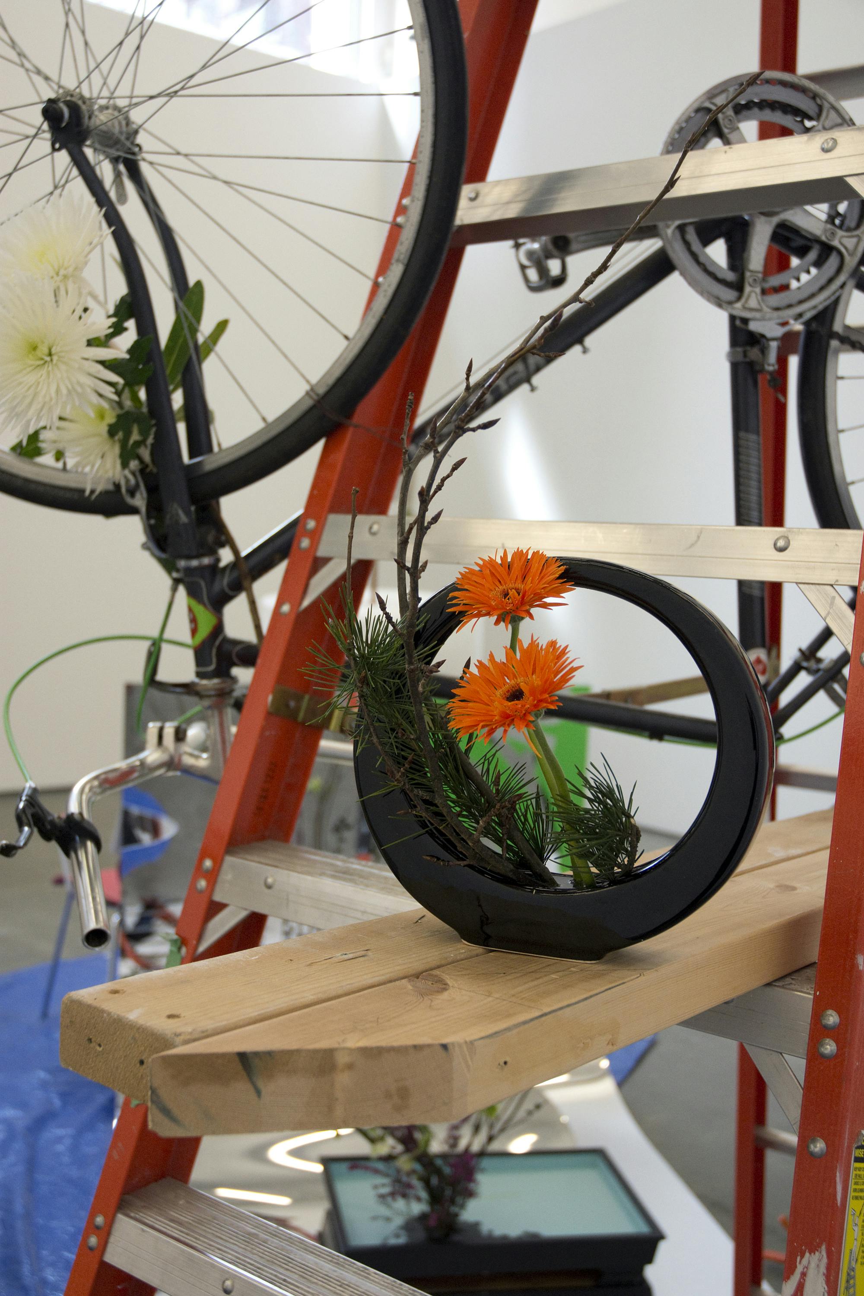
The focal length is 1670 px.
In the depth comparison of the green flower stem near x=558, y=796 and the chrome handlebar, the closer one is the green flower stem.
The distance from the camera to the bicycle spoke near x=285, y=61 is one hundred forty-seven centimetres.
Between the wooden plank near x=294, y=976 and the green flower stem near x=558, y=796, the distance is twenty-one centimetres.
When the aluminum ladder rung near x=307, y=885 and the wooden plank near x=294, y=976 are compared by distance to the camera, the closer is the wooden plank.
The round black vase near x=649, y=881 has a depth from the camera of one hundred six centimetres.
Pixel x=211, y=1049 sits ninety-four centimetres from the camera.
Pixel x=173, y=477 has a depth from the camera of one hundred sixty centimetres.
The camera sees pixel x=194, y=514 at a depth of one hundred sixty-four centimetres.
